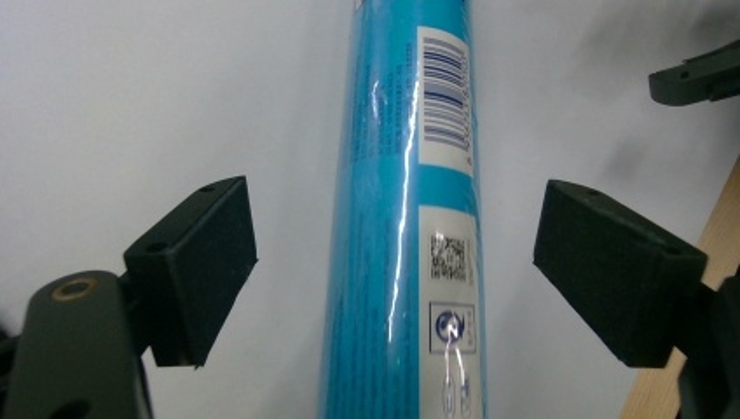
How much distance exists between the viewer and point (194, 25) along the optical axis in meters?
0.22

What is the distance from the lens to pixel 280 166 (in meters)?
0.19

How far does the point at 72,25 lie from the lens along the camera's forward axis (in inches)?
8.53

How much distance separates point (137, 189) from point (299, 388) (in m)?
0.12

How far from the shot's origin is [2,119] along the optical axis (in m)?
0.20

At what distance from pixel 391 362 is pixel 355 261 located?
0.114 feet

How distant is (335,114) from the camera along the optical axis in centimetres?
20.2

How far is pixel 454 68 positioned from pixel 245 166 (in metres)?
0.11

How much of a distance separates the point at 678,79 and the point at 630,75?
0.07 m

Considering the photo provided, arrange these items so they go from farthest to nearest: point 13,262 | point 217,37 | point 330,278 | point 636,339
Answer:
point 217,37, point 13,262, point 330,278, point 636,339

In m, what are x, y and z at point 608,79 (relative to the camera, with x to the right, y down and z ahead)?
(0.136, -0.074, 0.214)

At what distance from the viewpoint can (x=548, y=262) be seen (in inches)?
3.93

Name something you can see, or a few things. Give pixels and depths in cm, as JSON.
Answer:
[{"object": "tube", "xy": [384, 131], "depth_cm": 14.1}]

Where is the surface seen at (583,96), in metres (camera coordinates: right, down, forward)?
(0.119, -0.063, 0.210)

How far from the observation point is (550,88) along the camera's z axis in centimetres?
21.1

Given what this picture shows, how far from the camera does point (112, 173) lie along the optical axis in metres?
0.19

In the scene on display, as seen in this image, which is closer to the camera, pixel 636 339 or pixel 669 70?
pixel 636 339

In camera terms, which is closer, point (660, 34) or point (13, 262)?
point (13, 262)
